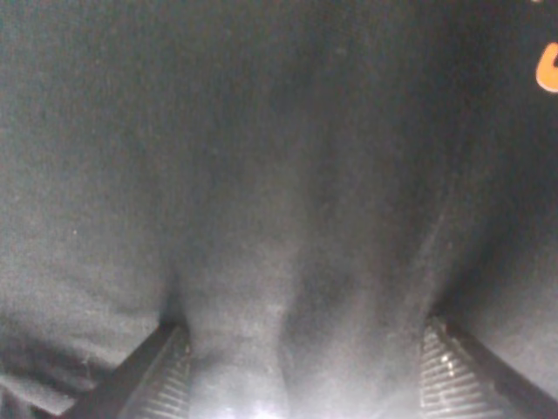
Measured from the camera, the closer of point column 92, row 324 and point column 510, row 207 is point column 510, row 207.
The range from the camera to the clothes located at column 288, row 175 is 116 millimeters.
The depth of point column 479, row 66 is 105 millimeters.
The z-distance from the camera to point column 102, row 58 is 110 millimeters.
Measured in 3D, the distance from the clothes located at column 288, row 175 to point column 479, row 66 is 44 millimeters.
The photo places point column 287, row 392 at a depth of 142 millimeters.
